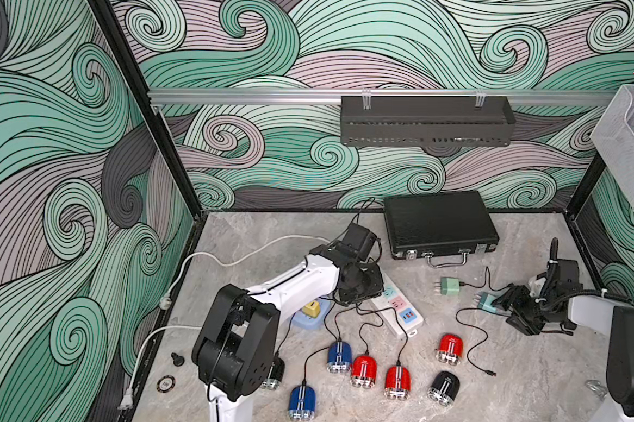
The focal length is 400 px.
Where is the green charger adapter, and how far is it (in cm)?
(446, 285), 103.3 cm
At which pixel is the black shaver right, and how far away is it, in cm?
(445, 386), 85.2 cm
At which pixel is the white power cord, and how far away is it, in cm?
(164, 302), 105.4 cm
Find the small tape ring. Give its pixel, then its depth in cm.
(166, 384), 88.4 cm
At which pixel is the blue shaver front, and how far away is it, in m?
(301, 400), 0.834 m
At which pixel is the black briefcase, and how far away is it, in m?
(462, 219), 1.161 m
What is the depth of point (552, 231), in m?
1.188
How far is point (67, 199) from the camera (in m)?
0.746
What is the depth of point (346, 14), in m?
0.850
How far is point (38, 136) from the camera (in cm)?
67.7
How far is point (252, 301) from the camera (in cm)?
54.2
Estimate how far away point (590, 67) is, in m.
0.935
